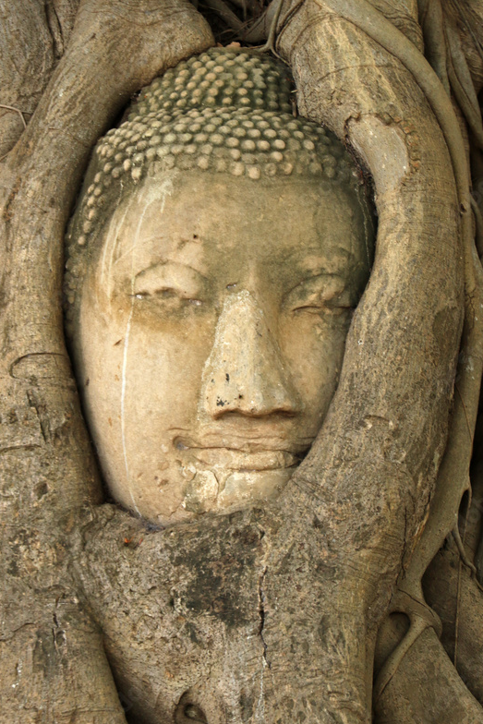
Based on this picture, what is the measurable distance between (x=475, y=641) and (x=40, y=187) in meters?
1.86

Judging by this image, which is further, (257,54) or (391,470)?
(257,54)

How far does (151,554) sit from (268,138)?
1.20 m

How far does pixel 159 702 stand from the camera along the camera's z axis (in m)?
2.09

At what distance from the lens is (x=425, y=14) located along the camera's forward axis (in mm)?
2652

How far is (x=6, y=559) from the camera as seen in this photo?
2.12 metres

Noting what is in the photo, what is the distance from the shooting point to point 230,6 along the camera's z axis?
3.11 metres

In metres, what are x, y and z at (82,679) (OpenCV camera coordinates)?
(-0.40, 0.79, 2.01)

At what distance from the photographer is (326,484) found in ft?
6.82

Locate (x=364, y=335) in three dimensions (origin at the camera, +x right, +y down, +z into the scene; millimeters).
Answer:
(326, -70, 2154)

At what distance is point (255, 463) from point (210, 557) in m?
0.29

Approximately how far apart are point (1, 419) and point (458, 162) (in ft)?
4.94

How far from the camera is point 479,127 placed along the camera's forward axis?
2781mm

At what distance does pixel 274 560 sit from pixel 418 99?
1337mm

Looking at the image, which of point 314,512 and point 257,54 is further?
point 257,54

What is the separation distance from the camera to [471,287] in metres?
2.36

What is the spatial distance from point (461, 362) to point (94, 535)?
1152 millimetres

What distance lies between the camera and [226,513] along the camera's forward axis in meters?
2.15

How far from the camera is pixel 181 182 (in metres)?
2.26

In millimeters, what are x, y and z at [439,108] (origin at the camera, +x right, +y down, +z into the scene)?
(573, -736, 2363)

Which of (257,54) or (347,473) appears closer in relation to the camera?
(347,473)
